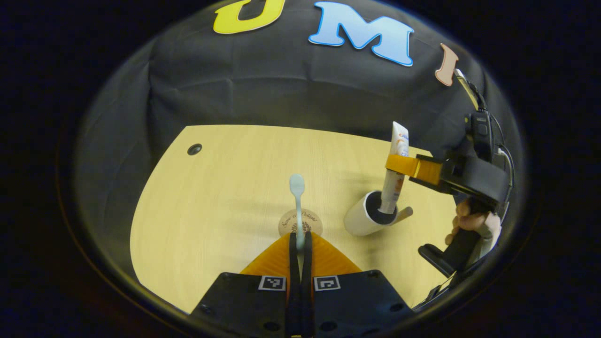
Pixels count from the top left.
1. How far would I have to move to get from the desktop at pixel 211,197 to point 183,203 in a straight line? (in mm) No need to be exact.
85
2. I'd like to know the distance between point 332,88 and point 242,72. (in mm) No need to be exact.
391
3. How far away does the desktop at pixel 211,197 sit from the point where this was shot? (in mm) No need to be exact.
321
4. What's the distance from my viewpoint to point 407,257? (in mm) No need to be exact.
259
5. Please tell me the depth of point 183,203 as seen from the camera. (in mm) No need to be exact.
293
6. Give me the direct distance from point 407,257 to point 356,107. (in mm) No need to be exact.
683
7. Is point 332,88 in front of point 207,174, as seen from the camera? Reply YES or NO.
NO.
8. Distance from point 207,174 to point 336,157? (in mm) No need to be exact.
396
